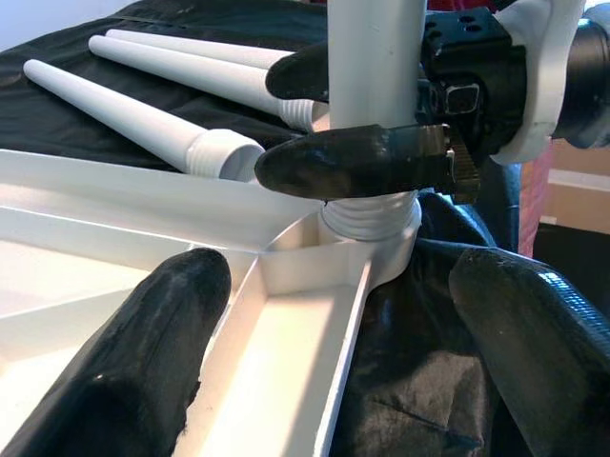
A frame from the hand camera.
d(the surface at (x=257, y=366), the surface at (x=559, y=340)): 13 centimeters
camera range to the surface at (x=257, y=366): 17 centimeters
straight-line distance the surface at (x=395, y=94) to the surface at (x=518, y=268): 9 centimeters
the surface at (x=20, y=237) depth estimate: 21 centimeters
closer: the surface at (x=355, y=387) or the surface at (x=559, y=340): The surface at (x=559, y=340)
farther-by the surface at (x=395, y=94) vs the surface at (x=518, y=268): 7 centimeters
